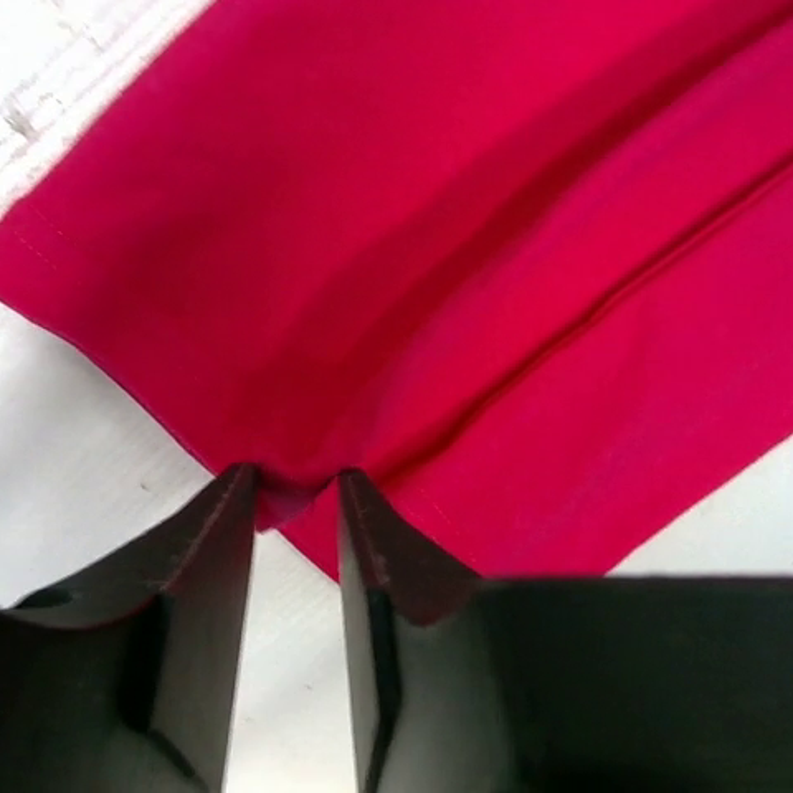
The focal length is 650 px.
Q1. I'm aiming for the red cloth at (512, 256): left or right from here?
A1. Relative to the end effector, the red cloth falls on the right.

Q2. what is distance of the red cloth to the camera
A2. The range from the camera to the red cloth is 185 mm.

